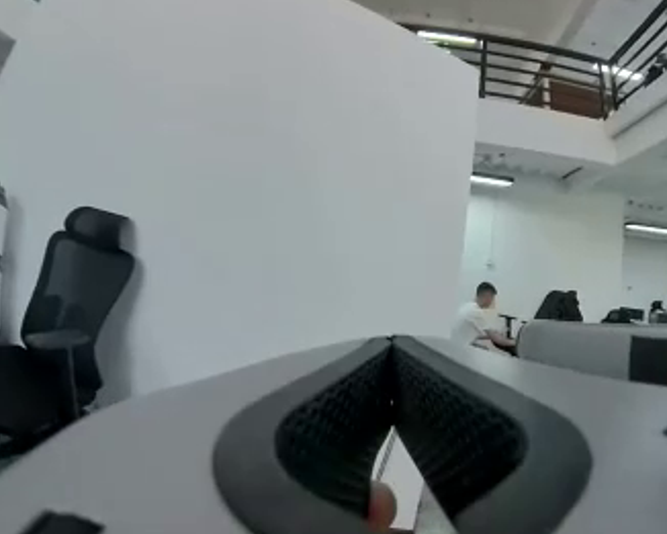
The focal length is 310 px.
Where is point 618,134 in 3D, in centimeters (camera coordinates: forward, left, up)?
(184.0, -253.4, 105.8)

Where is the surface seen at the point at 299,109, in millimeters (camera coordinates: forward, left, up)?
(1127, 153, 618)

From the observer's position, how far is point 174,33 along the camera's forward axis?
1.26 metres

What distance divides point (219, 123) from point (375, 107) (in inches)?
26.20

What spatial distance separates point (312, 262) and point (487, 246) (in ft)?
9.71

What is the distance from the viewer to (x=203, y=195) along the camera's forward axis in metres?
1.21

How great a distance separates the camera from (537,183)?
3.22 m

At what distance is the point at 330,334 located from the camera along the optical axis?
112.1 cm

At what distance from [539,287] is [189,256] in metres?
3.66

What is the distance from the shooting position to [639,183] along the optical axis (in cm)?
257.6

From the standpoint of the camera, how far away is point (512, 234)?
130.59 inches

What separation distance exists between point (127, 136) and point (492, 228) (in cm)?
357.4

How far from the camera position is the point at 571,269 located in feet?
10.40

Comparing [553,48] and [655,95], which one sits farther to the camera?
[553,48]

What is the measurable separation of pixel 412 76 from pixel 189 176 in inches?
39.90

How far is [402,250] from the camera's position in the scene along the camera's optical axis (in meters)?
1.06

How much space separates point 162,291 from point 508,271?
3461 mm

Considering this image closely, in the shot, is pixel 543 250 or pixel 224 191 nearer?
pixel 224 191

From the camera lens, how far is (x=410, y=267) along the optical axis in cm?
106.1

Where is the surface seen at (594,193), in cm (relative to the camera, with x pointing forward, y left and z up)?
(305.4, -337.5, 79.4)

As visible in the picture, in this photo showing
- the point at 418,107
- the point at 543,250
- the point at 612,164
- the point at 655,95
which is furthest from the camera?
the point at 543,250

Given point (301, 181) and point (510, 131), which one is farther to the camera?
point (510, 131)

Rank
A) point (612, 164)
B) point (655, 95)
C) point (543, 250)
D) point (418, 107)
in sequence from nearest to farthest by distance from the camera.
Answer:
point (418, 107) → point (655, 95) → point (612, 164) → point (543, 250)
